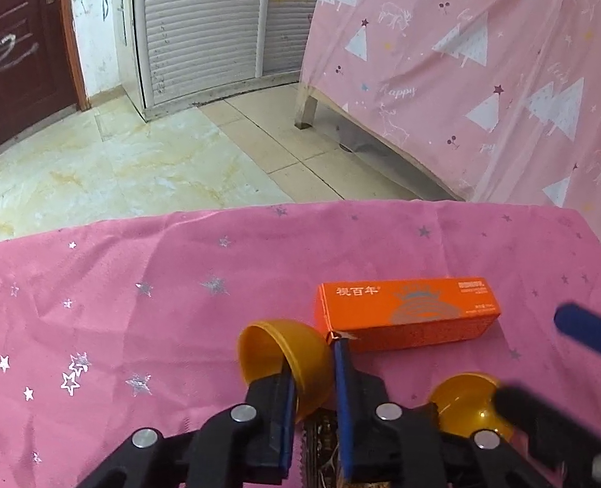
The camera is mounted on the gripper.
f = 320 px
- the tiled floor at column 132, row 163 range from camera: 1.35 m
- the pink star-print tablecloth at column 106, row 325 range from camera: 0.13 m
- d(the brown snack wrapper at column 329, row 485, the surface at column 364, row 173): 1.45 m
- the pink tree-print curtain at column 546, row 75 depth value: 0.68 m
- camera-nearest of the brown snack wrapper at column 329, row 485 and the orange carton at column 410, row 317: the brown snack wrapper
